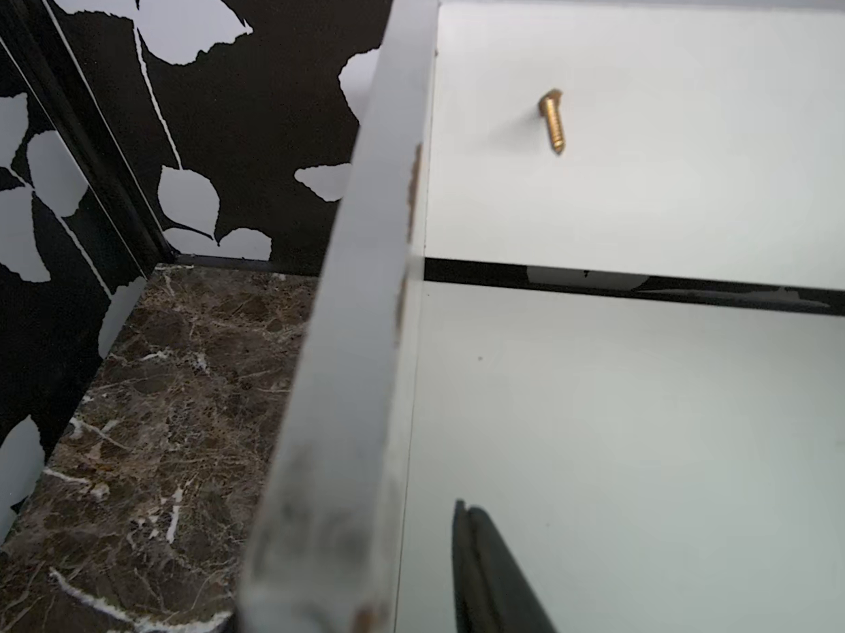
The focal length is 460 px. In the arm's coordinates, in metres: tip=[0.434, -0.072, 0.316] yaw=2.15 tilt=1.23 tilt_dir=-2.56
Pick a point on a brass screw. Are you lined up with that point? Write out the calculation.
Brass screw: pixel (551, 97)
Where the gripper would land if it went straight down: (388, 582)
Error right in the picture ≈ 0.041 m
Error up in the picture ≈ 0.079 m
Picture right, in the arm's axes = (cos(yaw), sin(yaw)) = (cos(2.15), sin(2.15)) = (-0.547, 0.837)
Picture up, in the arm's axes = (-sin(yaw), cos(yaw)) = (-0.837, -0.547)
Move = error right × picture right + error up × picture up = 0.041 × (-0.547, 0.837) + 0.079 × (-0.837, -0.547) = (-0.089, -0.009) m
Goal = tip + move = (0.434, -0.072) + (-0.089, -0.009) = (0.345, -0.081) m
Distance to move = √((-0.089)² + (-0.009)²) = 0.089 m
Lined up (within 0.02 m)? 0.089 ≥ 0.02, so no
